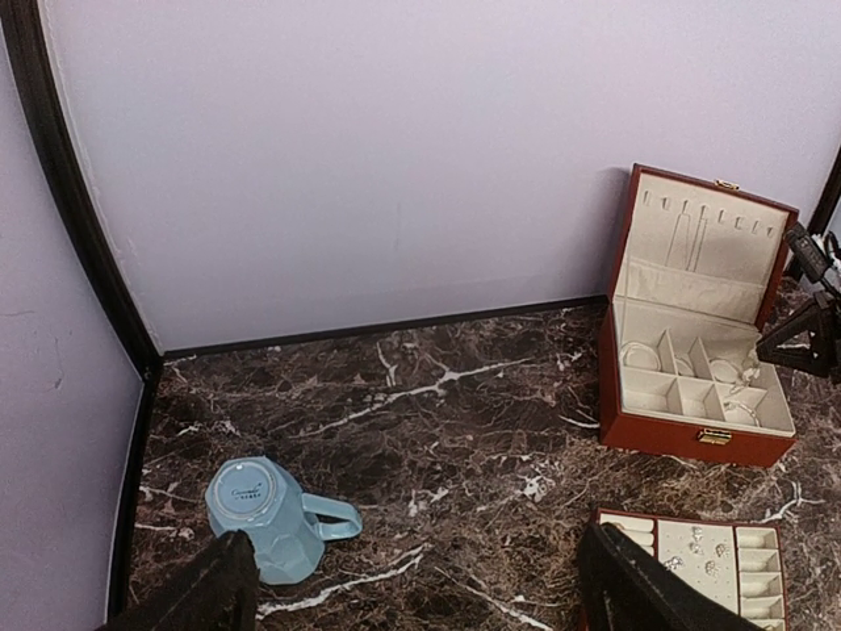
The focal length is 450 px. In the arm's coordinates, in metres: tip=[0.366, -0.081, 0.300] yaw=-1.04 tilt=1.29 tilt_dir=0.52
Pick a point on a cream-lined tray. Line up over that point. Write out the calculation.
Cream-lined tray: at (731, 564)
Spot straight below the gripper: below the image
Error right in the image ≈ 0.294 m
Error up in the image ≈ 0.044 m
Image right, in the arm's axes = (cos(yaw), sin(yaw)) = (cos(-1.04), sin(-1.04)) = (0.506, -0.862)
Image up, in the arm's axes = (-sin(yaw), cos(yaw)) = (0.862, 0.506)
Move = error right * image right + error up * image up = 0.294 * (0.506, -0.862) + 0.044 * (0.862, 0.506) = (0.187, -0.231) m
Target = tip + move = (0.366, -0.081) + (0.187, -0.231) = (0.553, -0.312) m
Distance to move = sqrt(0.187^2 + (-0.231)^2) = 0.297 m
Lined up already (within 0.02 m)? 0.297 >= 0.02, so no
